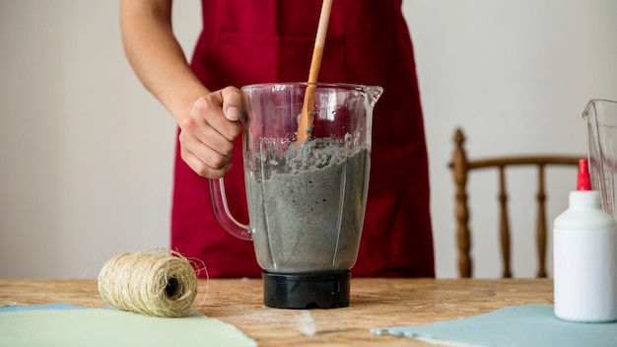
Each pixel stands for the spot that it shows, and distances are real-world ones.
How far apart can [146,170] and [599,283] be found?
1895mm

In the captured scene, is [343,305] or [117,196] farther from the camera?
[117,196]

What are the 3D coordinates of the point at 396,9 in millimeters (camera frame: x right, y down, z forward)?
(152, -283, 1251)

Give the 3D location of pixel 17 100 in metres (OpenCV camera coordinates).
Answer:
(-0.93, -0.24, 2.33)

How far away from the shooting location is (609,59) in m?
2.41

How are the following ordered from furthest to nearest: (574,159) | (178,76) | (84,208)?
(84,208)
(574,159)
(178,76)

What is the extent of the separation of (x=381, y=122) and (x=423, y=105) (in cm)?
131

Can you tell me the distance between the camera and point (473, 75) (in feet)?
8.03

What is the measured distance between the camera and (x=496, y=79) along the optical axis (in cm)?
244

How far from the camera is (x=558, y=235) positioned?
68 cm

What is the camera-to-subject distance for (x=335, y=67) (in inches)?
46.1

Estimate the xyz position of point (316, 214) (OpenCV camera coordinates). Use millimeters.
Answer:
(9, 43, 760)

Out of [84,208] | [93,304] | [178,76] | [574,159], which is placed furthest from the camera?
[84,208]

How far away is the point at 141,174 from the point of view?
7.79 ft

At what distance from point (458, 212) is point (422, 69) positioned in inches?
31.0

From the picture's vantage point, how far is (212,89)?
3.97ft

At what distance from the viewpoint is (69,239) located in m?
2.35

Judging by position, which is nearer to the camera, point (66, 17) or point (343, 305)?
point (343, 305)

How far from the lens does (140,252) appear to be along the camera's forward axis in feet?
2.54

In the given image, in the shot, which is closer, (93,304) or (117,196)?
(93,304)

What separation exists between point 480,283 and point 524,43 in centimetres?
160

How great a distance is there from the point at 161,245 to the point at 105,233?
0.71 ft

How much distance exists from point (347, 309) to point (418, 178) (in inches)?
18.7
